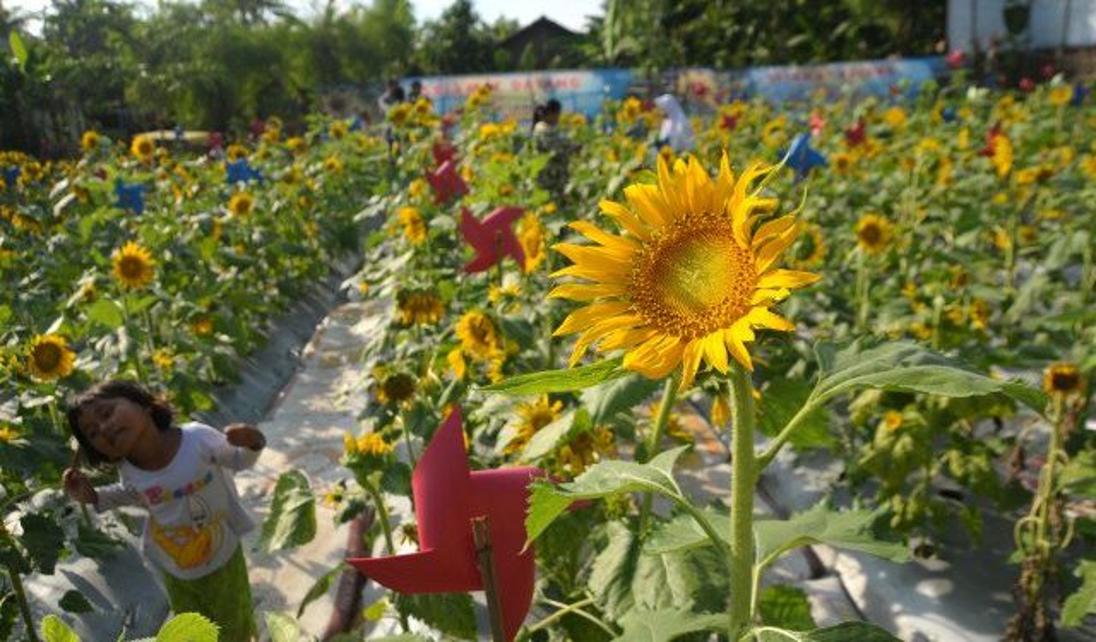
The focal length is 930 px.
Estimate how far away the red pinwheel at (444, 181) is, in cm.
360.0
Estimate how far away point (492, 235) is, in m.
2.107
